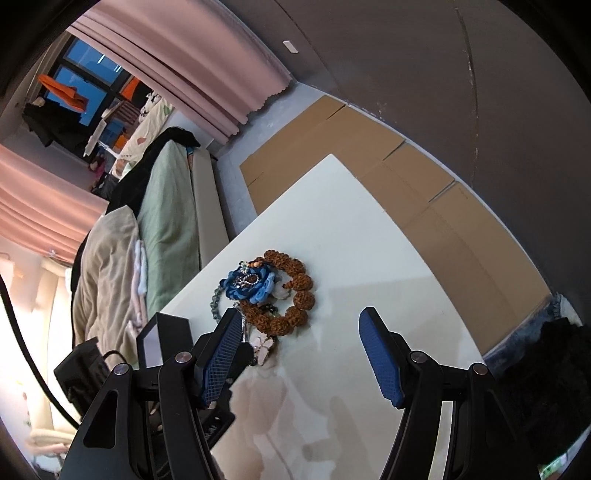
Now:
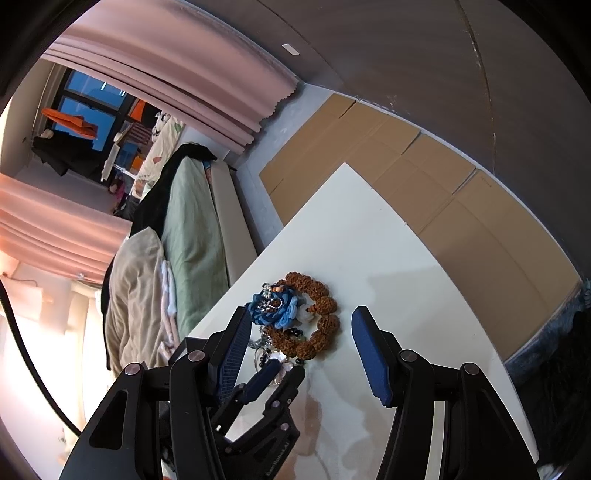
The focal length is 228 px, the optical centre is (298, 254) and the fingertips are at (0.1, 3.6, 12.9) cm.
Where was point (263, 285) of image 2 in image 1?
[240, 263]
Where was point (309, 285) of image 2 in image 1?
[287, 262]
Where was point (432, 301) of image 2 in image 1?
[415, 292]
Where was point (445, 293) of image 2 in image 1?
[427, 286]
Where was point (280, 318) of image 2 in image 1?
[256, 292]
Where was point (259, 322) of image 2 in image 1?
[235, 297]
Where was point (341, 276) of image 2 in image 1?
[320, 255]
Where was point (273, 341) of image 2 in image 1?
[247, 315]
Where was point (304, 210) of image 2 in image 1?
[287, 194]
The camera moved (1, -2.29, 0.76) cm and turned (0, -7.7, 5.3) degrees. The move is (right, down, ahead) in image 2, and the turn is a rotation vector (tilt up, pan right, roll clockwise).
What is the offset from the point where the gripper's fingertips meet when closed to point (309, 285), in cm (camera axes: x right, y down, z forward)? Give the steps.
Match in image 1: (287, 262)
Lens distortion: small
Without the rotation = (287, 262) rotated by (0, 7.7, -5.3) degrees = (318, 262)
Parallax in y = 262 − 285 = -23 px
Pixels from centre = 262 − 254 = 8 px
Depth = (focal length × move down − pixels from centre × move ahead) / parallax = (228 × (-2.29) − 8 × 0.76) / (-23) = (-522.12 − 6.08) / (-23) = -528.2 / (-23) = 23.0 cm
Right of the camera = (x − centre x) × depth / focal length = (309 − 298) × 23.0 / 228 = 1.1 cm
Down from the camera = (y − centre y) × depth / focal length = (285 − 254) × 23.0 / 228 = 3.1 cm
Offset = (right, down, depth) − fingertips = (1.1, 3.1, 23.0) − (0.1, 3.6, 12.9) = (1.0, -0.5, 10.1) cm
Between the fingers? no
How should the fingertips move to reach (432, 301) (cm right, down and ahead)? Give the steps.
Match in image 1: (415, 292)
Lens distortion: too large to triangulate
Depth by eye ≈ 14.7 cm
Right of the camera ≈ 10.0 cm
Down from the camera ≈ 3.6 cm
Offset = (right, down, depth) − fingertips = (10.0, 3.6, 14.7) − (0.1, 3.6, 12.9) = (9.9, 0.0, 1.8) cm
Between the fingers? no
